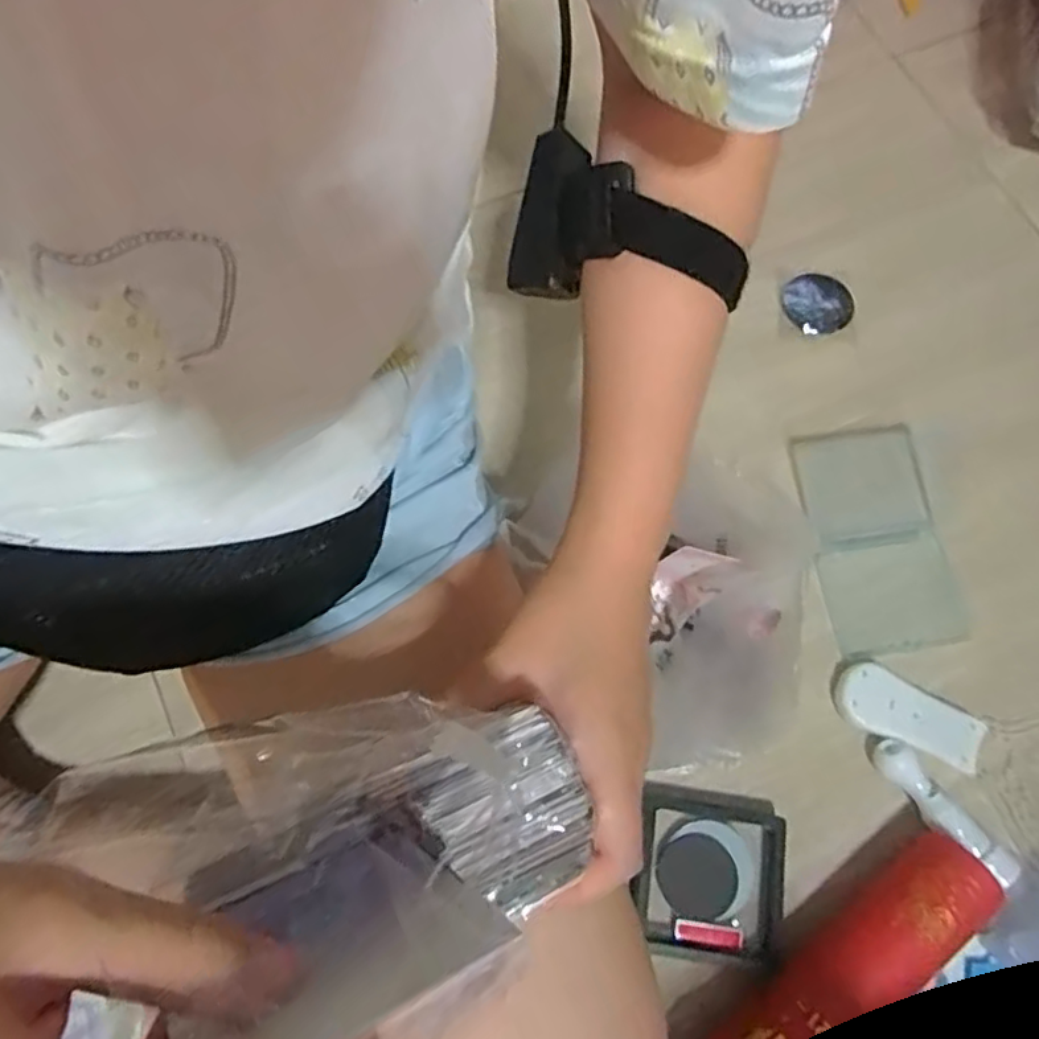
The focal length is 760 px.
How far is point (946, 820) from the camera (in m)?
0.478
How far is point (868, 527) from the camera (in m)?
0.556
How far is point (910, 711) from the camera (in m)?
0.504
